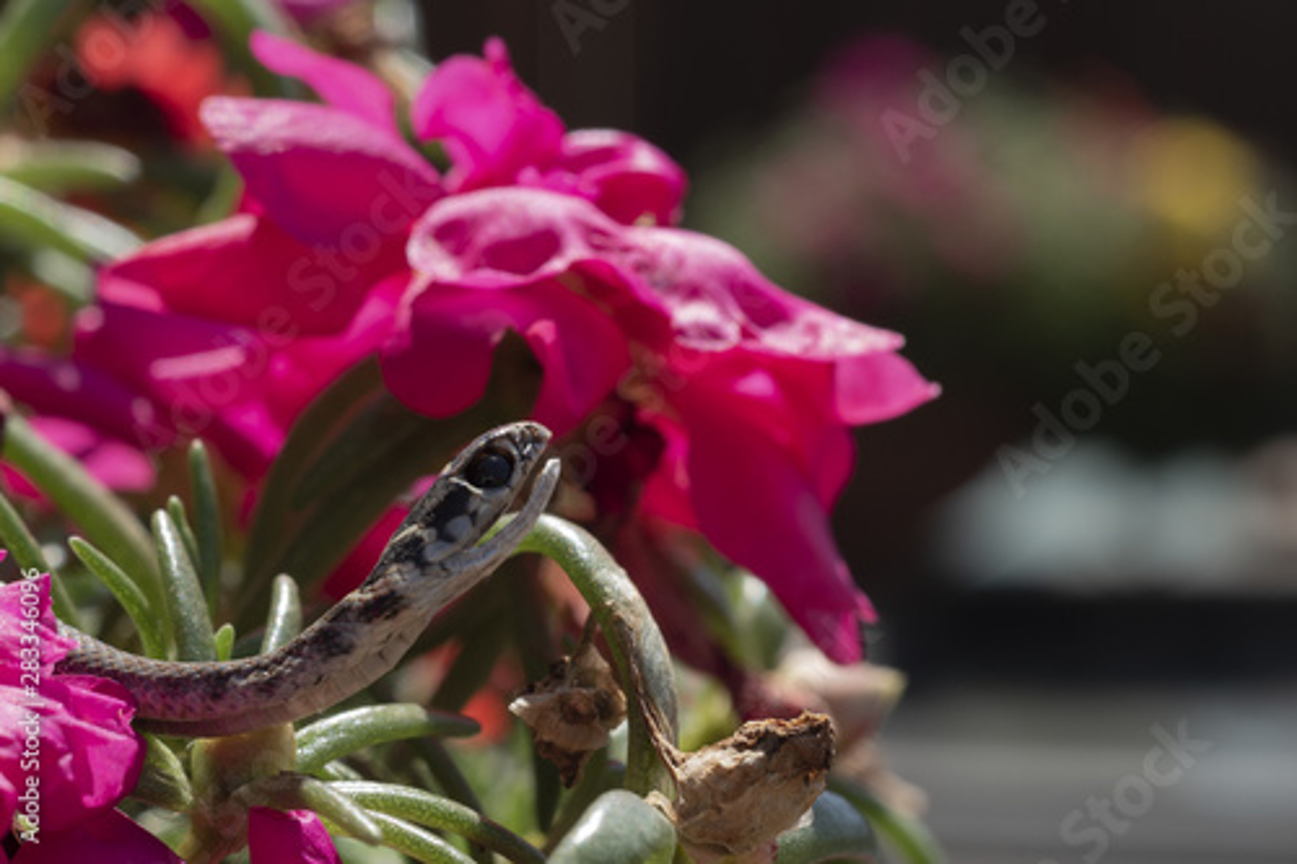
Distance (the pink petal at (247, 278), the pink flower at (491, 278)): 2.7 cm
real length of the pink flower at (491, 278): 5.0 cm
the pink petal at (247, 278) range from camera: 20.6 cm
